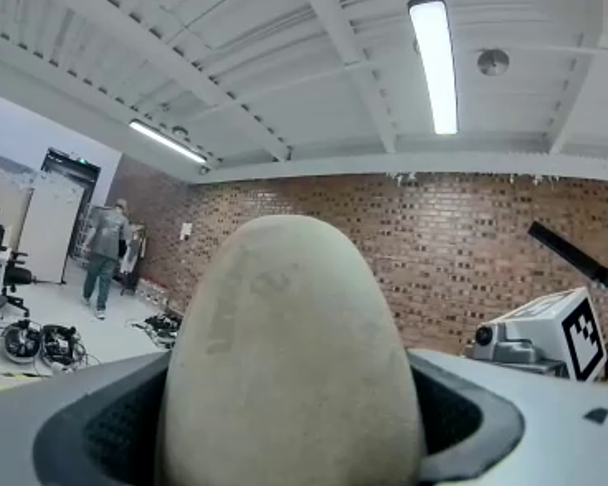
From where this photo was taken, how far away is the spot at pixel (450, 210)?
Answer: 7.4 feet.
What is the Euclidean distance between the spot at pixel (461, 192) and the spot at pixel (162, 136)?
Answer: 11.4 feet.
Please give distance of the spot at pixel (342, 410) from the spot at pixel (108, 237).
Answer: 12.8 feet.
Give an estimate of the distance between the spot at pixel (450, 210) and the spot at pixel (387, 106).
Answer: 3.9 feet.
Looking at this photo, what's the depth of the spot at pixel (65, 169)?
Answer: 17.2 feet.
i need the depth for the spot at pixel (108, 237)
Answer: 9.4 feet.
